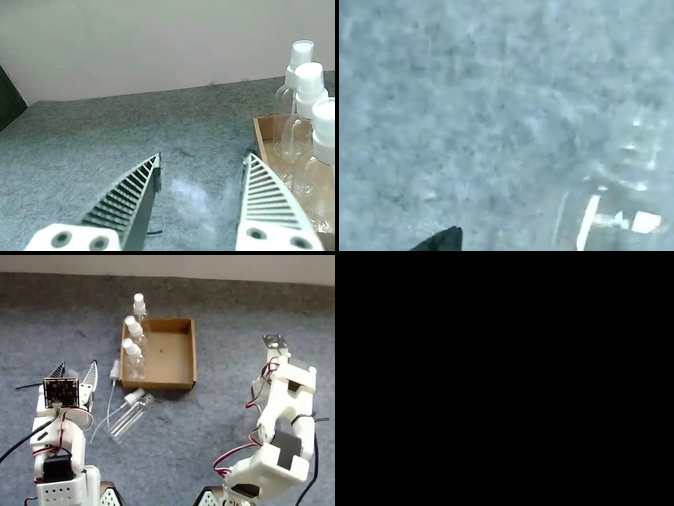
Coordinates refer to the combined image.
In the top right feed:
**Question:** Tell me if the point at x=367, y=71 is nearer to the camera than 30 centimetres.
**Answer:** yes

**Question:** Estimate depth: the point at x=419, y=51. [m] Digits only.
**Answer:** 0.130

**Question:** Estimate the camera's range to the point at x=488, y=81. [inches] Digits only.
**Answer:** 5.2

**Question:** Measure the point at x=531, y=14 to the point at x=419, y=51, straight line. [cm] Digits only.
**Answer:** 3.4

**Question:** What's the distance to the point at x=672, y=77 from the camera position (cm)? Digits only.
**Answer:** 13.4

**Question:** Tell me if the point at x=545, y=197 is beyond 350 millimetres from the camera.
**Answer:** no

